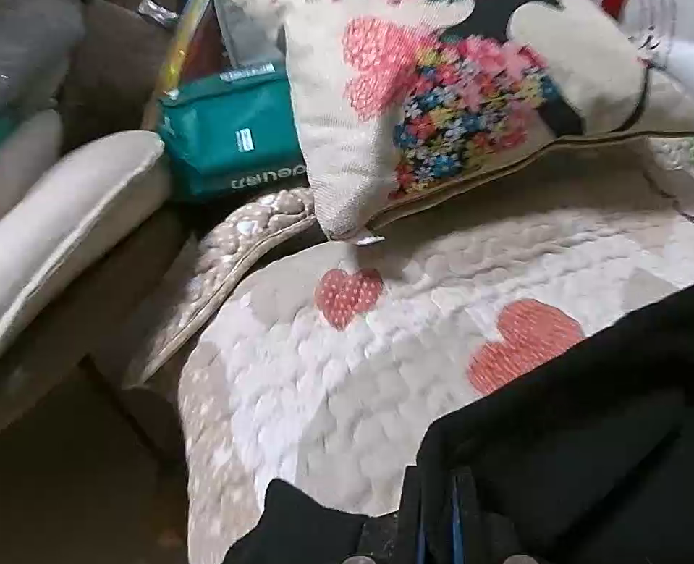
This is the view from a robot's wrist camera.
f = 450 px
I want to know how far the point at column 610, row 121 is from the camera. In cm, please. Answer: Its depth is about 28.7 cm.
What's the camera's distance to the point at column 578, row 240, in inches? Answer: The depth is 12.7 in.
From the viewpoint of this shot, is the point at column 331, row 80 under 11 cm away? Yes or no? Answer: No
